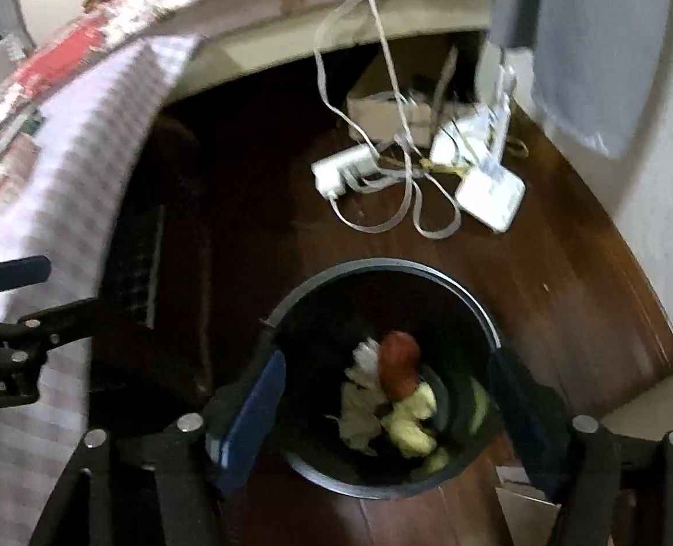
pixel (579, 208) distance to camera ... 576 mm.
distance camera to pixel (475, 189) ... 634 mm.
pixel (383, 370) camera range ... 486 mm.
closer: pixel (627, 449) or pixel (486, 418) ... Pixel (627, 449).
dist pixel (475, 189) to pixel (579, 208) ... 224 mm.
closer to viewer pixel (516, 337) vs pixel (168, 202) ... Pixel (516, 337).
